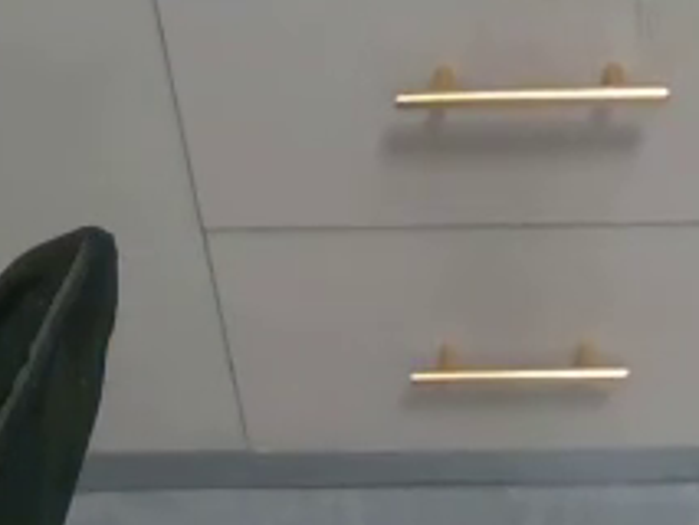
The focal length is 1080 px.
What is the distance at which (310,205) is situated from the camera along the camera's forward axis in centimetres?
66.0

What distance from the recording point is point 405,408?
2.597ft

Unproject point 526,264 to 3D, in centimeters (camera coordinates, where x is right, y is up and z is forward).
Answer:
(11.6, -0.1, 68.8)

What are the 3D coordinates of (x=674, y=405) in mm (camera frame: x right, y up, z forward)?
(246, -108, 787)

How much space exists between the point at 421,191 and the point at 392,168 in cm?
2.5

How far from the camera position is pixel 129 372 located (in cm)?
78.1

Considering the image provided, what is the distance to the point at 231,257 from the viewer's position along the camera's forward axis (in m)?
0.694

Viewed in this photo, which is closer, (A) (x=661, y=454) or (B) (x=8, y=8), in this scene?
(B) (x=8, y=8)

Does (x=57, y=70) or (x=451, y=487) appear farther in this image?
(x=451, y=487)

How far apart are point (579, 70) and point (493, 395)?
0.290m

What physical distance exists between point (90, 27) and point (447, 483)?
44.3 centimetres

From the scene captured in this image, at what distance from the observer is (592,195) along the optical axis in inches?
25.47

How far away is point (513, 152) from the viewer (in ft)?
2.062

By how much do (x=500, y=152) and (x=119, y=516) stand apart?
1.411ft

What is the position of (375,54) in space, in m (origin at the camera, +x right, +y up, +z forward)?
(0.016, 0.113, 0.587)

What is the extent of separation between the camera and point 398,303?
28.18 inches

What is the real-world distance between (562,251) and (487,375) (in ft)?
0.418

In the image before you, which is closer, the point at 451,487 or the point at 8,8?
the point at 8,8

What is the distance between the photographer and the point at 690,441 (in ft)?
2.695

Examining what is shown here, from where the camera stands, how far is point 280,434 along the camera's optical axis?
823mm

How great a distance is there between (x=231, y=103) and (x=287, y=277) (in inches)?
5.38
